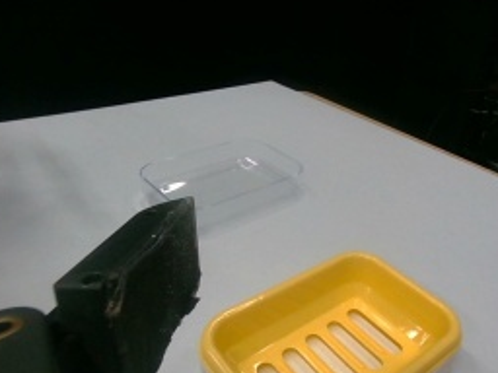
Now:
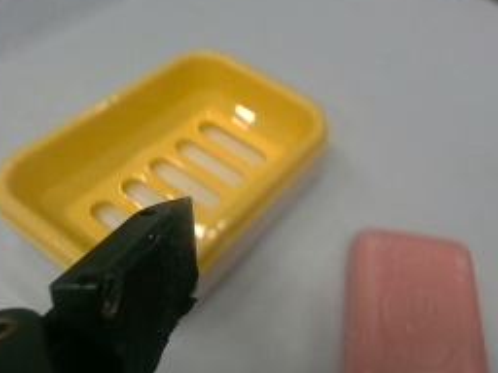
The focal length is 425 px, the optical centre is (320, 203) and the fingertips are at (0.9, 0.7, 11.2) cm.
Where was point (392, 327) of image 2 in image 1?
out of view
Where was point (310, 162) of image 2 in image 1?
[443, 360]
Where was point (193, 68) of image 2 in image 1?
[350, 264]
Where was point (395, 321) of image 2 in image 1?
out of view
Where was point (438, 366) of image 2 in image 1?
out of view
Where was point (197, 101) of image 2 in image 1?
[348, 291]
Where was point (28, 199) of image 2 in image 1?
[220, 349]
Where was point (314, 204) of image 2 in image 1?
out of view
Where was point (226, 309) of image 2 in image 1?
out of view
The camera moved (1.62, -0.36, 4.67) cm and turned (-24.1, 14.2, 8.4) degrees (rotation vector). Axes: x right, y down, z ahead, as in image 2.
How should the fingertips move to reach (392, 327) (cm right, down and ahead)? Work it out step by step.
Same point in image 1: out of view, so can't triangulate
Depth ≈ 16.0 cm
Right of the camera = (x - centre x) * depth / focal length = (392 - 320) * 16.0 / 425 = 2.7 cm
Down from the camera = (y - centre y) * depth / focal length = (327 - 203) * 16.0 / 425 = 4.7 cm
Offset = (right, down, depth) - fingertips = (2.7, 4.7, 16.0) - (0.9, 0.7, 11.2) = (1.8, 4.0, 4.8) cm
Is that point where the fingertips would close? no
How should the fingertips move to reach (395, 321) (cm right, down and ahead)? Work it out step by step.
Same point in image 1: out of view, so can't triangulate
Depth ≈ 16.2 cm
Right of the camera = (x - centre x) * depth / focal length = (395 - 320) * 16.2 / 425 = 2.9 cm
Down from the camera = (y - centre y) * depth / focal length = (321 - 203) * 16.2 / 425 = 4.5 cm
Offset = (right, down, depth) - fingertips = (2.9, 4.5, 16.2) - (0.9, 0.7, 11.2) = (2.0, 3.8, 5.0) cm
Is that point where the fingertips would close? no
